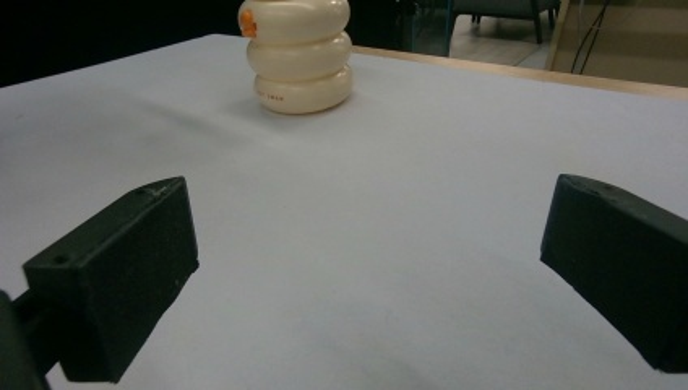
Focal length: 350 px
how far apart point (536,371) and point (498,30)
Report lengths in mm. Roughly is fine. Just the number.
3923
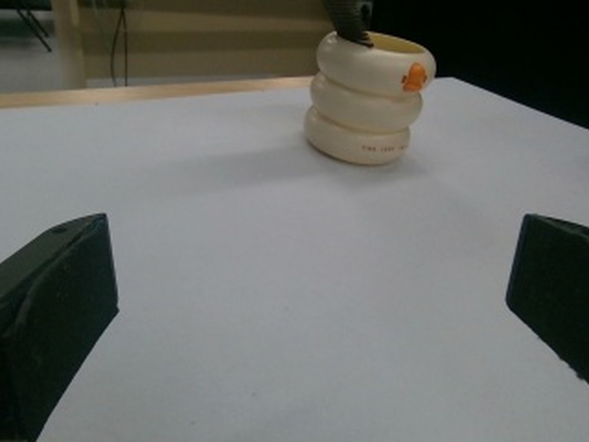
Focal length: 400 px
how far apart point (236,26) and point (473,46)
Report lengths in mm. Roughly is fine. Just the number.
896
